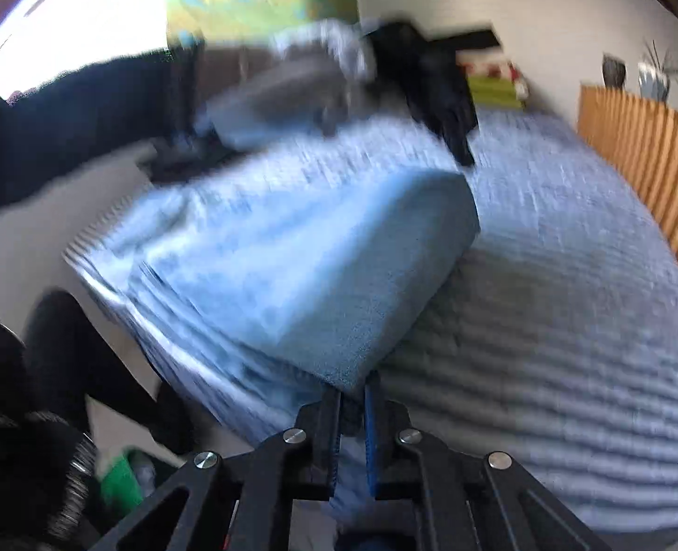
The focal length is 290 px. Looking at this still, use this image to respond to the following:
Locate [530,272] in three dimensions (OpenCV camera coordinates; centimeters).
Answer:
(18.5, -0.6, 23.8)

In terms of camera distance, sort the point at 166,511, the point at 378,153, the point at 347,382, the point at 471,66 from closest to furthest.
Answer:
the point at 166,511 < the point at 347,382 < the point at 378,153 < the point at 471,66

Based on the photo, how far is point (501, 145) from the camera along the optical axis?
570 millimetres

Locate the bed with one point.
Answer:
(561, 354)

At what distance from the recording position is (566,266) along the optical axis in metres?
0.238

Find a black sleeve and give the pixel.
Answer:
(69,121)

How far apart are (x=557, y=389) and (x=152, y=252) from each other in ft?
1.518

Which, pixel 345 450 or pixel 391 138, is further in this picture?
pixel 391 138

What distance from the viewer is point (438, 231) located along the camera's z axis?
191 mm

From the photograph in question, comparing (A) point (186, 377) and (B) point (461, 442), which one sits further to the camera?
(A) point (186, 377)

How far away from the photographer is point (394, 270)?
16.7cm

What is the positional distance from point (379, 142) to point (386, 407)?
1.899 feet

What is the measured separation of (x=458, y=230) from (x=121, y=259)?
17.86 inches

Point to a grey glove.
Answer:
(313, 60)

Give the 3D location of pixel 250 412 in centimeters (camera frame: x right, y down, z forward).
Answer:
(-6.2, 9.2, 17.6)

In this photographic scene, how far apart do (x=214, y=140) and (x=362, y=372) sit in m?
0.722

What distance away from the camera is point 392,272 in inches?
6.54

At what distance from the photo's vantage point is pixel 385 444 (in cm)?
7.9

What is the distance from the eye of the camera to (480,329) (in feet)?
0.652

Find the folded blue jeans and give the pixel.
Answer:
(304, 279)

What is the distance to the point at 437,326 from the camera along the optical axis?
0.207 metres
